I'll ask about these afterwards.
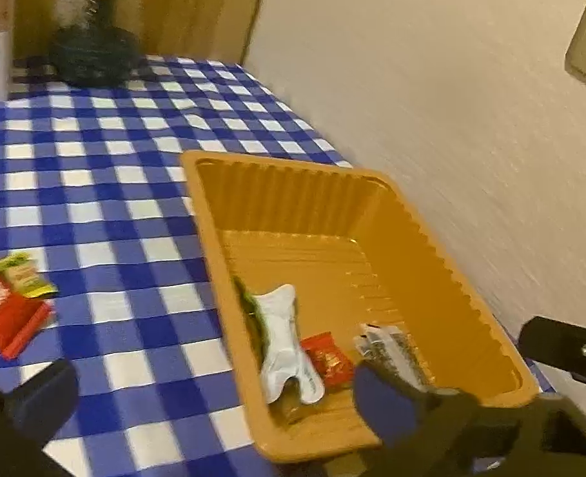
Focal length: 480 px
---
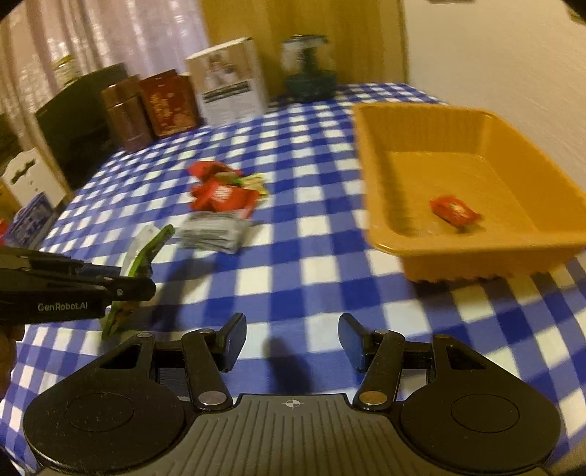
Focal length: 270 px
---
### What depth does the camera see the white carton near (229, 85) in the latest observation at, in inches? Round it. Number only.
19

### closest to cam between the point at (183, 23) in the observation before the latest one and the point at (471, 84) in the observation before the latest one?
point at (471, 84) in the observation before the latest one

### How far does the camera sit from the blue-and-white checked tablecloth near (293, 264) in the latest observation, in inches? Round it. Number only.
9

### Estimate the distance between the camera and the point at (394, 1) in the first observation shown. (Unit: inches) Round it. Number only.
21

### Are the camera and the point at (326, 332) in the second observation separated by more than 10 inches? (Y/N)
N.

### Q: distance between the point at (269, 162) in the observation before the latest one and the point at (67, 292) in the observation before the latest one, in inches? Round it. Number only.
8

